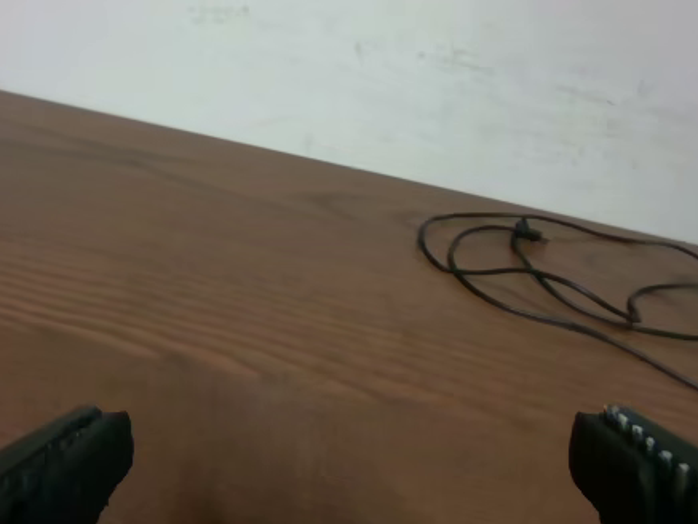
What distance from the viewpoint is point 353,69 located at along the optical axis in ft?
1.830

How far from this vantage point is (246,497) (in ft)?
0.844

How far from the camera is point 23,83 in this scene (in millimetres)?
593

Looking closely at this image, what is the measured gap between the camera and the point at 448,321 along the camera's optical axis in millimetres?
407

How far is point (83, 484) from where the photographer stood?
9.3 centimetres

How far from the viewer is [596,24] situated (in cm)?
51.7

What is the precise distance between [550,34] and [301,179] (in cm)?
29.9

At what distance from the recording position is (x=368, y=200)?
554 millimetres

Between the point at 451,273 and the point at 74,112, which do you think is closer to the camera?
the point at 451,273

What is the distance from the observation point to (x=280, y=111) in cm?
58.8

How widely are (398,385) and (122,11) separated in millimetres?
487

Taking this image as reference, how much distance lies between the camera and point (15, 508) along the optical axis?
0.241ft

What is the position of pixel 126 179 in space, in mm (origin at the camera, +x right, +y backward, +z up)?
(-209, -489, 78)

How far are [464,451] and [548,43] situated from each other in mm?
428

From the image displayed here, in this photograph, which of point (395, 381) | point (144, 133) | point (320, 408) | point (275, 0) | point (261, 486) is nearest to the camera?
point (261, 486)

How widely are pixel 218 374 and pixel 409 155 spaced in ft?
1.229

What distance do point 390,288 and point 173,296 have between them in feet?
0.556

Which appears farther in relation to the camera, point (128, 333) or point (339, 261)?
point (339, 261)

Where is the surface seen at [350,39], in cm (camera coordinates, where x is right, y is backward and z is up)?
(0.2, -54.3, 23.5)

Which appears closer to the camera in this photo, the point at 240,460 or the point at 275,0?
the point at 240,460

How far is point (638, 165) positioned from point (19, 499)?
653mm

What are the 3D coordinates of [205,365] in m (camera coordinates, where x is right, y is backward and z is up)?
(-0.089, -0.322, -0.063)

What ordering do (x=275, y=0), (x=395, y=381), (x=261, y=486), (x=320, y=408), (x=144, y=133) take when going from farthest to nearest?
(x=144, y=133) > (x=275, y=0) > (x=395, y=381) > (x=320, y=408) > (x=261, y=486)
